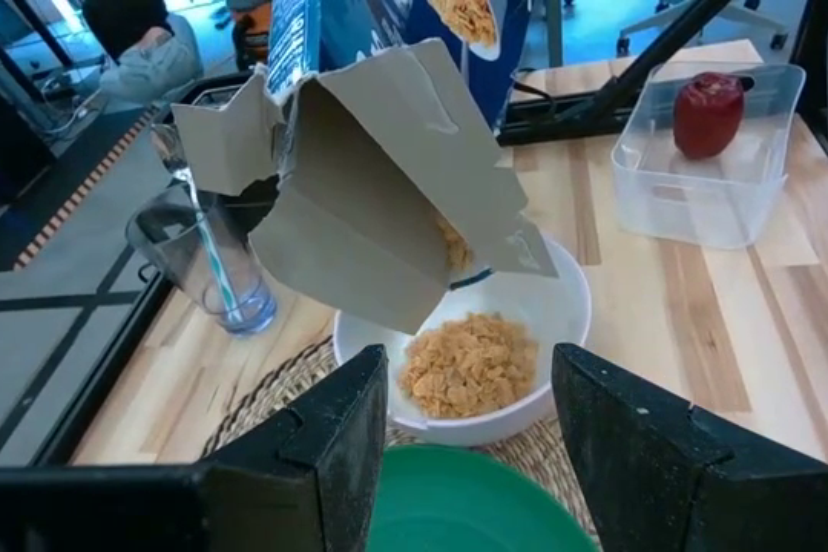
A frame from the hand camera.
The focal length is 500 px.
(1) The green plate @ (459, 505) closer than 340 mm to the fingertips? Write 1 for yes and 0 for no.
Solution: 1
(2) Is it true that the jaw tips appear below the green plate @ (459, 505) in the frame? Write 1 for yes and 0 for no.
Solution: 0
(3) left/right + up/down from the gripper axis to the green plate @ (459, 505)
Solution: right 12 mm, down 203 mm
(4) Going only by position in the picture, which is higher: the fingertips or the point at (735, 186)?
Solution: the point at (735, 186)
